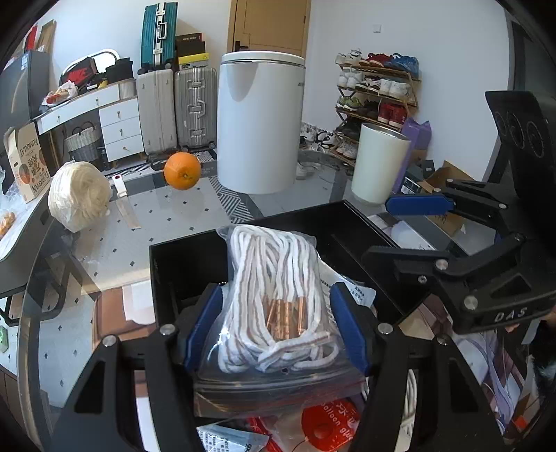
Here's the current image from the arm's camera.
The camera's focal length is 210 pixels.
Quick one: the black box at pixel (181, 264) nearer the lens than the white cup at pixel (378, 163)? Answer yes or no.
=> Yes.
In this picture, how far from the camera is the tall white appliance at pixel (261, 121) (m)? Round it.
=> The tall white appliance at pixel (261, 121) is at a depth of 0.27 m.
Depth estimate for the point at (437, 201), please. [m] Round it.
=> The range from the camera to the point at (437, 201) is 0.13 m.
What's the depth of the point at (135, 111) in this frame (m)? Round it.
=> Along the camera's viewing axis, the point at (135, 111) is 1.18 m out.
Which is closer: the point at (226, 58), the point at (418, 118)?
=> The nearer to the camera, of the point at (226, 58) and the point at (418, 118), is the point at (226, 58).
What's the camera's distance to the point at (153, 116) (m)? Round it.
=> From the lens, the point at (153, 116) is about 1.28 m away.
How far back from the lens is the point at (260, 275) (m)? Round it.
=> Relative to the camera, the point at (260, 275) sits at a depth of 0.11 m.
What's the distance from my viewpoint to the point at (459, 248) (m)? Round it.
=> The estimated depth of the point at (459, 248) from the camera is 0.28 m.
